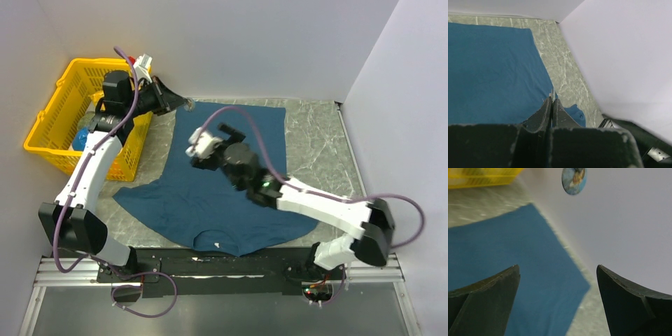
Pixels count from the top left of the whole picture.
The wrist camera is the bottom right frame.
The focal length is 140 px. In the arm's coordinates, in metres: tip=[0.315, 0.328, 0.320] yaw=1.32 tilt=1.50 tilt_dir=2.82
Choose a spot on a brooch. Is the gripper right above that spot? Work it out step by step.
Brooch: pixel (573, 180)
Going straight down, the gripper lands at: (476, 309)
Gap right in the image ≈ -0.015 m (measured parallel to the ground, though from here the point appears right of the landing spot)
Gap up in the image ≈ 0.098 m
Image right, in the arm's axes = (cos(yaw), sin(yaw)) = (cos(1.32), sin(1.32)) = (0.248, 0.969)
Image up, in the arm's axes = (-sin(yaw), cos(yaw)) = (-0.969, 0.248)
Move = gap right × image right + gap up × image up = -0.015 × (0.248, 0.969) + 0.098 × (-0.969, 0.248) = (-0.099, 0.010) m
New position = tip + move = (0.315, 0.328) + (-0.099, 0.010) = (0.216, 0.338) m
Distance to move = √((-0.099)² + 0.010²) = 0.100 m
Lined up (within 0.02 m)? 0.100 ≥ 0.02, so no
